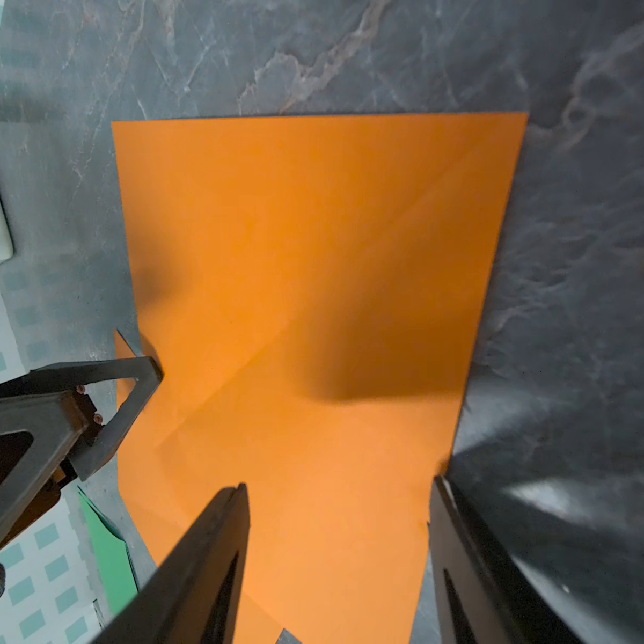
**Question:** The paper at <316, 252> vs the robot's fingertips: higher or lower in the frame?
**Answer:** Higher

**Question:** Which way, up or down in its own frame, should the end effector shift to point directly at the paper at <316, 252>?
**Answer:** Up

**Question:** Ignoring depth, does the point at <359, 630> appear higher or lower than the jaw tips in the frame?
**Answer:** Lower

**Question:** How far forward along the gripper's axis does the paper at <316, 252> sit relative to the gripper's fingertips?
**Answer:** Approximately 41 millimeters

